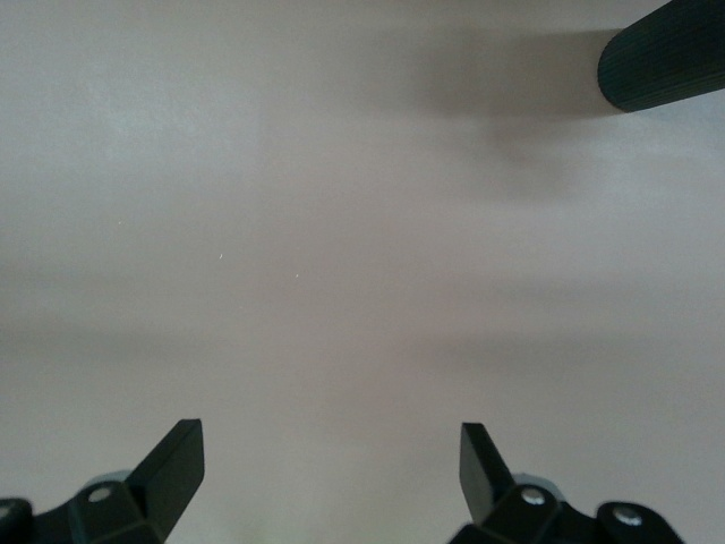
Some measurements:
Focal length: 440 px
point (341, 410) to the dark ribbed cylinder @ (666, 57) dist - 537 mm
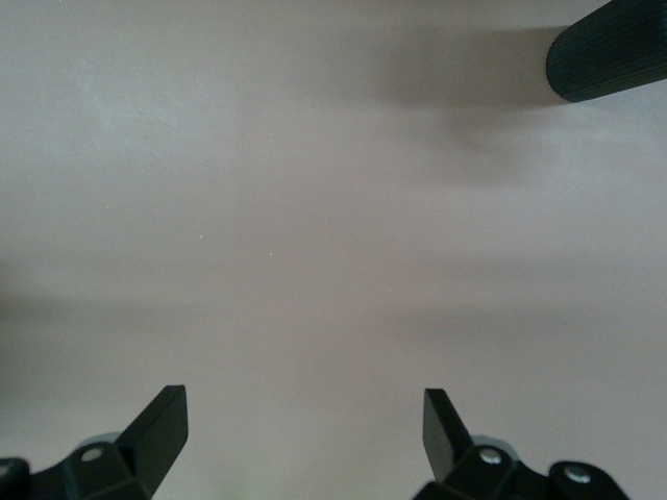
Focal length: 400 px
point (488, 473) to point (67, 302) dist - 637 mm
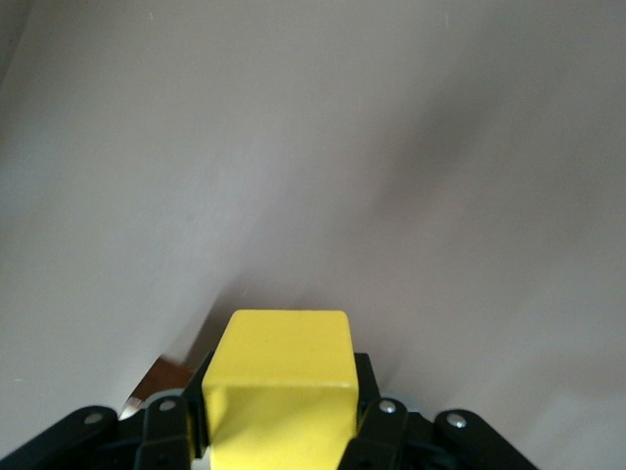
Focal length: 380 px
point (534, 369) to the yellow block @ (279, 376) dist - 546 mm
